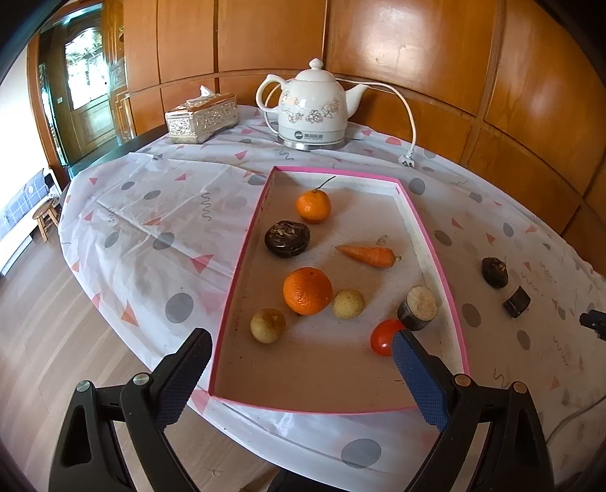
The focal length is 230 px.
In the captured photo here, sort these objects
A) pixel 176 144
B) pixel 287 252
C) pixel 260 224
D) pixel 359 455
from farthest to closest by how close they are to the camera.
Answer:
pixel 176 144, pixel 260 224, pixel 287 252, pixel 359 455

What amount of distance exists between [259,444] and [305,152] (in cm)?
44.2

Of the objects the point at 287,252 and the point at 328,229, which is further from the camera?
the point at 328,229

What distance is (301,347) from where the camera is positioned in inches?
6.88

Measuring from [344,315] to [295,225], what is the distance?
0.103 meters

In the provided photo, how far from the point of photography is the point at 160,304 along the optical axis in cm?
19.5

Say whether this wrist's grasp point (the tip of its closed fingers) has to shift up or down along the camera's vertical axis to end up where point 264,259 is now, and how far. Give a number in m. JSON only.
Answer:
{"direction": "up", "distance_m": 0.039}

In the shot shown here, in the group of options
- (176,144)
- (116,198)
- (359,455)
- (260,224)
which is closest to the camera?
(359,455)

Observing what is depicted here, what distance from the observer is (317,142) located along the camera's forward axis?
0.423 metres

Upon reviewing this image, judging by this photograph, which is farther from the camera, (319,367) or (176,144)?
(176,144)

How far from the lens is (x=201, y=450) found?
0.454 feet

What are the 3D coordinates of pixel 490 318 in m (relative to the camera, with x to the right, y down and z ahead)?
(0.219, 0.064, 0.198)

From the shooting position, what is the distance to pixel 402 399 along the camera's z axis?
0.478ft

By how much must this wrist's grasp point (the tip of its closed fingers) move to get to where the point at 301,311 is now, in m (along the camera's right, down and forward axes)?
(0.001, 0.002, 0.045)

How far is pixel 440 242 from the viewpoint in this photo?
0.888 feet

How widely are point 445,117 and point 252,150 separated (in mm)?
435

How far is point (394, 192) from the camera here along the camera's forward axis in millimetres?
317

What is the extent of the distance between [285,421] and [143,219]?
30.9 centimetres

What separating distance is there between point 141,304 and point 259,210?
16.7cm

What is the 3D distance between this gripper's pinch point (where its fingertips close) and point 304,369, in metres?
0.055

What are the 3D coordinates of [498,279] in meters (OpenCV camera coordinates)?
(0.254, 0.020, 0.219)

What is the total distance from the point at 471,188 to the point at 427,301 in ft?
1.265

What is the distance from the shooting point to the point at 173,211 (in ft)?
0.947

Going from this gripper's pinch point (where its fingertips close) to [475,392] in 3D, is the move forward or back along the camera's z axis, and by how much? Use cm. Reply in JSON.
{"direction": "back", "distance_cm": 7.6}

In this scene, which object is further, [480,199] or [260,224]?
[480,199]

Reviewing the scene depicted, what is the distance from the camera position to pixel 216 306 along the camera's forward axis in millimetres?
196

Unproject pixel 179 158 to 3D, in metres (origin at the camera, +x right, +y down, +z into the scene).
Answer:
(-0.259, -0.226, 0.412)
